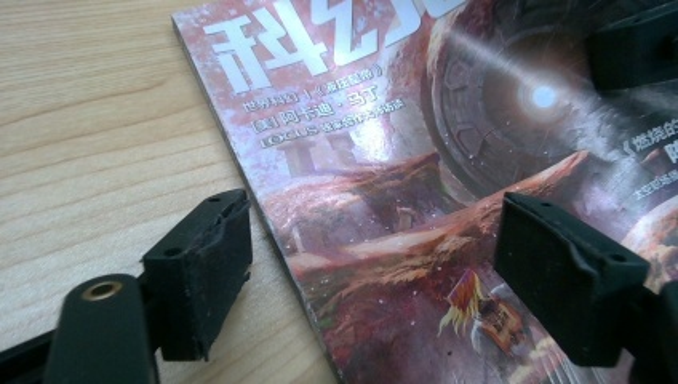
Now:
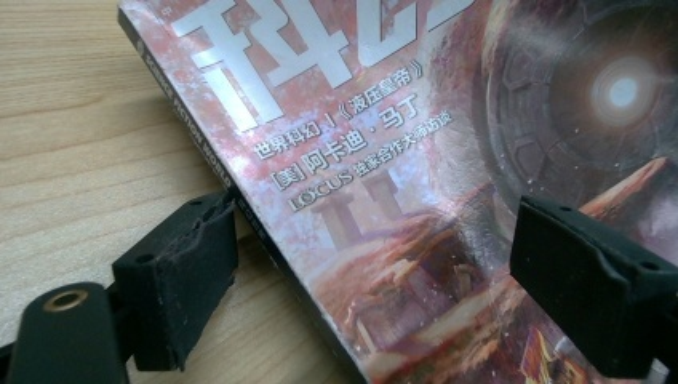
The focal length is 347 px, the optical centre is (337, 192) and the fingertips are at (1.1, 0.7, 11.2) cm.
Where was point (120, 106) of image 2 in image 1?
[179, 87]
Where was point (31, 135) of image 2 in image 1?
[110, 114]
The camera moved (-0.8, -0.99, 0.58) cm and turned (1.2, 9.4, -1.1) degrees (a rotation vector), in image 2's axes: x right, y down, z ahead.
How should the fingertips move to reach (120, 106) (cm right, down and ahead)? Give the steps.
Same point in image 1: (179, 87)
Lens distortion: small
Corrected for the turn = (179, 87) rotated by (-1.2, -9.4, 1.1) degrees = (108, 81)
Disparity in y = 81 - 106 = -25 px
Pixels from centre = 81 - 192 = -111 px
Depth = (focal length · move down - pixels from centre · move ahead) / disparity = (347 · (-0.99) - (-111) · 0.58) / (-25) = (-343.53 - (-64.38)) / (-25) = -279.15 / (-25) = 11.2 cm
Right of the camera = (x - centre x) · depth / focal length = (120 - 337) · 11.2 / 347 = -7.0 cm
Down from the camera = (y - centre y) · depth / focal length = (106 - 192) · 11.2 / 347 = -2.8 cm
Offset = (right, down, depth) - fingertips = (-7.0, -2.8, 11.2) - (1.1, 0.7, 11.2) = (-8.1, -3.5, 0.0) cm
If I closed now, would that point be between the fingertips? no
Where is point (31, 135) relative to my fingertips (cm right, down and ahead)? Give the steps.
Same point in image 1: (110, 114)
Lens distortion: small
Corrected for the turn = (110, 114) rotated by (-1.2, -9.4, 1.1) degrees = (21, 106)
Disparity in y = 106 - 135 = -29 px
Pixels from centre = 106 - 192 = -86 px
Depth = (focal length · move down - pixels from centre · move ahead) / disparity = (347 · (-0.99) - (-86) · 0.58) / (-29) = (-343.53 - (-49.88)) / (-29) = -293.65 / (-29) = 10.1 cm
Right of the camera = (x - centre x) · depth / focal length = (31 - 337) · 10.1 / 347 = -8.9 cm
Down from the camera = (y - centre y) · depth / focal length = (135 - 192) · 10.1 / 347 = -1.7 cm
Offset = (right, down, depth) - fingertips = (-8.9, -1.7, 10.1) - (1.1, 0.7, 11.2) = (-10.0, -2.4, -1.1) cm
If I closed now, would that point be between the fingertips? no
